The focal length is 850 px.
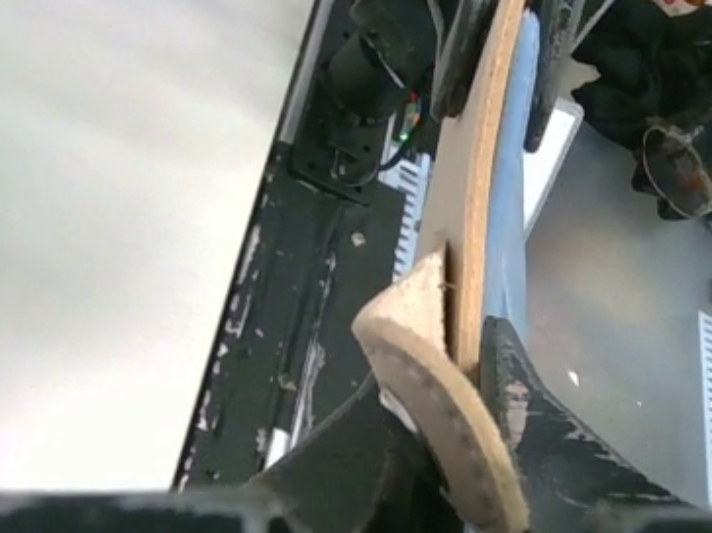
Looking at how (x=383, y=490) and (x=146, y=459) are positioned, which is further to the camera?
(x=146, y=459)

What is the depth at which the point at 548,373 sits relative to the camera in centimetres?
69.0

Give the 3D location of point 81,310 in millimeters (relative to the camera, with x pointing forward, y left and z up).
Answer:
(520, 157, -25)

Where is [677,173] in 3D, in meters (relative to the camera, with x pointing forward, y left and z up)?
(0.830, -0.329, 0.095)

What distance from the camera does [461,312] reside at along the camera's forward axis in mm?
117

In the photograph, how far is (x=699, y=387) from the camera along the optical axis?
784 millimetres

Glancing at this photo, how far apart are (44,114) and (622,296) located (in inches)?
20.19

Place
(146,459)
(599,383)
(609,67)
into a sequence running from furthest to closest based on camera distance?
(609,67)
(599,383)
(146,459)

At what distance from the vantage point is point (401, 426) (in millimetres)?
96

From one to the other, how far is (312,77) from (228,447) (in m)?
0.299

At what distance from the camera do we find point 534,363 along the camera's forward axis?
68.7cm

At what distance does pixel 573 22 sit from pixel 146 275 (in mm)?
421

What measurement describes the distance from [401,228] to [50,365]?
0.277 metres

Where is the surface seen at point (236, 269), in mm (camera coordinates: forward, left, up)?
(584, 78, -1)

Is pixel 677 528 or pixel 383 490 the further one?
pixel 383 490

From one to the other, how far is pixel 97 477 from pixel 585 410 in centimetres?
38.9

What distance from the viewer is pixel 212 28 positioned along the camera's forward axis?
2.136 feet

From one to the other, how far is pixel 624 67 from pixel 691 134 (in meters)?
0.097

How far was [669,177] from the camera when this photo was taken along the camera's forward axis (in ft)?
2.725

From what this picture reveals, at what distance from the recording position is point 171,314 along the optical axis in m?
0.547

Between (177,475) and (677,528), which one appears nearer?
(677,528)

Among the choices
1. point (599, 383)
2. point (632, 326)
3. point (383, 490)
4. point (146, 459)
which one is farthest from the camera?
point (632, 326)

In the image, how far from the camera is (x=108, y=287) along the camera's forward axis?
53.3cm
